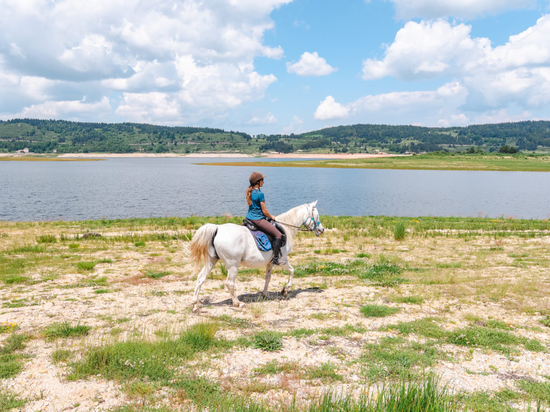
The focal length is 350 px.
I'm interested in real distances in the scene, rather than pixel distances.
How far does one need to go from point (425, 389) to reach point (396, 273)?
10069mm

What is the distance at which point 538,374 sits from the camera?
6.28 metres

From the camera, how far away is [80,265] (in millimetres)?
14508

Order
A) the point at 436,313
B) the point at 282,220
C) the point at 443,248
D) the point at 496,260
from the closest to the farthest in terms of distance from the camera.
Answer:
the point at 436,313
the point at 282,220
the point at 496,260
the point at 443,248

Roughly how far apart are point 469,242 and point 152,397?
827 inches

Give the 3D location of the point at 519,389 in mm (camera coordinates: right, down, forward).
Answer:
(4102, 3075, 5789)

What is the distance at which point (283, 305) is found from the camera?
10297mm

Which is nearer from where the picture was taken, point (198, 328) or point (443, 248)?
point (198, 328)

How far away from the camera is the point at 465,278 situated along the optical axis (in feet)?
41.7

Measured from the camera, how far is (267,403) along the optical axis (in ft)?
16.3

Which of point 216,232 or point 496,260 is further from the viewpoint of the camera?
point 496,260

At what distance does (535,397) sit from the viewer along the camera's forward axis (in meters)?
5.55

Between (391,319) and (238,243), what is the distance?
4599 mm

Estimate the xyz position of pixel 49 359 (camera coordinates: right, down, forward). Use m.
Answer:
(-4.27, 2.91, 6.54)

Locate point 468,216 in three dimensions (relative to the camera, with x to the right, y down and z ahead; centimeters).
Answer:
(2195, 119, 3925)

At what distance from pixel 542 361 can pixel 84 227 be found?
93.1 ft

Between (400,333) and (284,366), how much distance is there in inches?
125

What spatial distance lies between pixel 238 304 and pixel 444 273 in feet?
27.7

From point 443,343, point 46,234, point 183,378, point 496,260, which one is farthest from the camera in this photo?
point 46,234

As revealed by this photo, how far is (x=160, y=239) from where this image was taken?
21.6m

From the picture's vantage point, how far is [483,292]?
1109 cm

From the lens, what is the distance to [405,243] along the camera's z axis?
20812mm

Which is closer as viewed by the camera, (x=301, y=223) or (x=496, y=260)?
(x=301, y=223)
